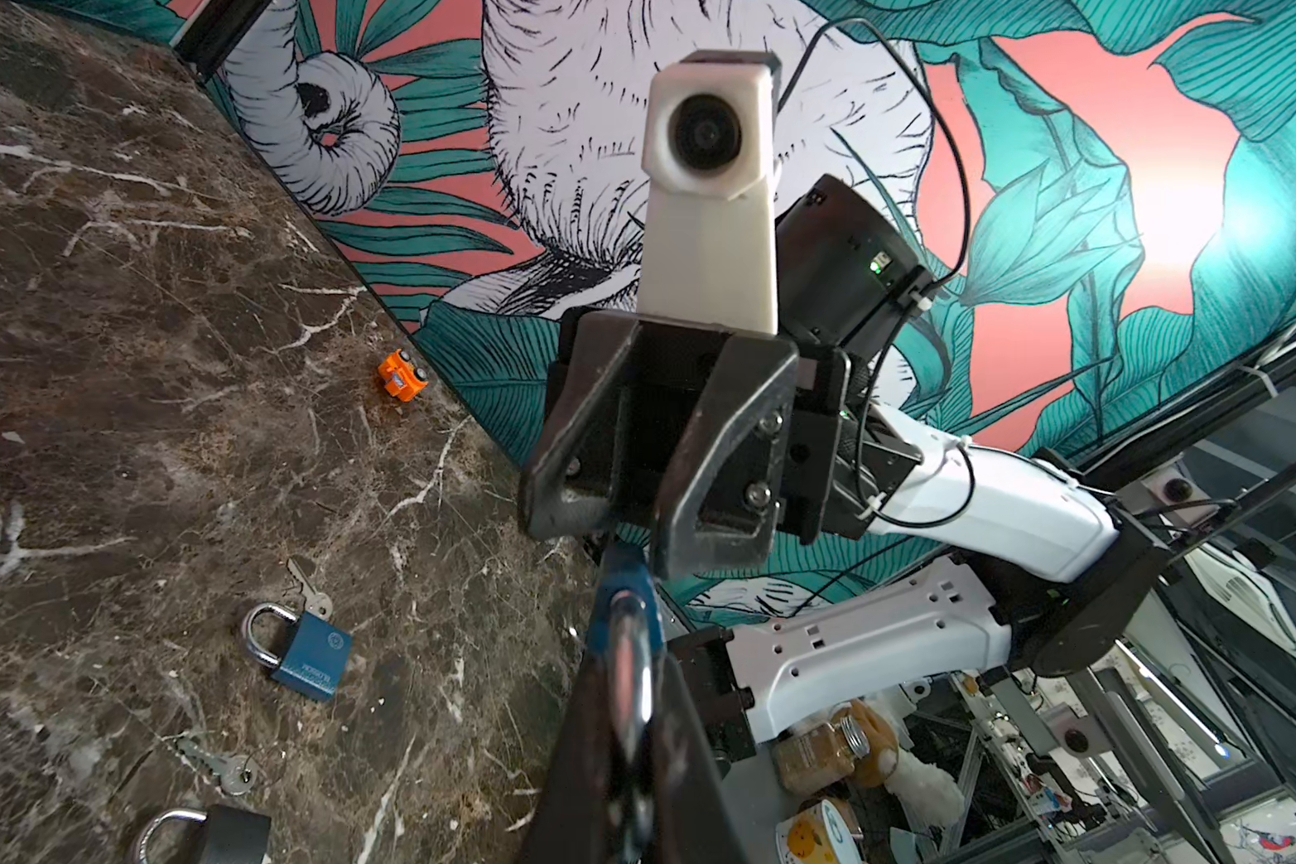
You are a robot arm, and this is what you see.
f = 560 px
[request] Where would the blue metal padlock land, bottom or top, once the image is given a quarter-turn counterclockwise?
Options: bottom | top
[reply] bottom
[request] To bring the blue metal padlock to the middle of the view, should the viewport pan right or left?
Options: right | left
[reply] left
